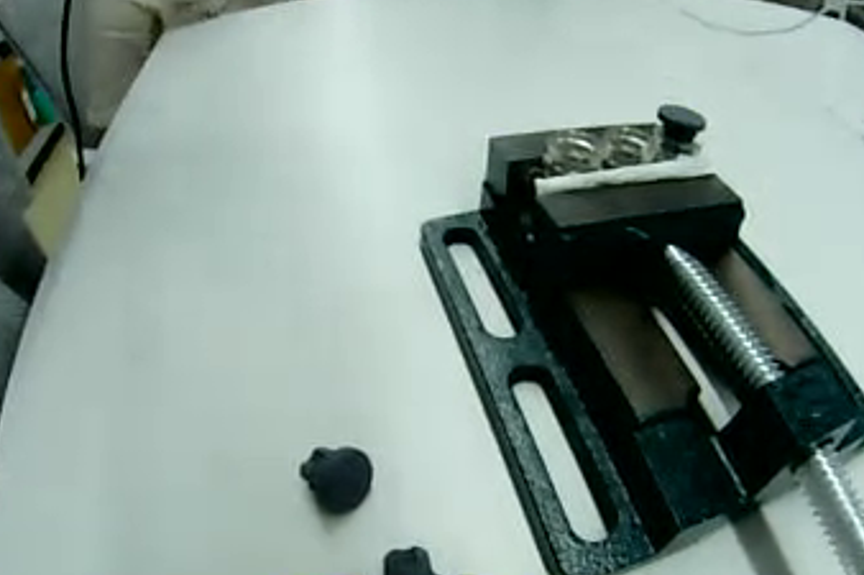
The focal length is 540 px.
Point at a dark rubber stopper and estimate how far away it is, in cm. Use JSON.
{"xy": [333, 471], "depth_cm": 13.9}
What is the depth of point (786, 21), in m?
0.548
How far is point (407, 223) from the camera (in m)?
0.231
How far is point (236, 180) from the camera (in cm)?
26.8
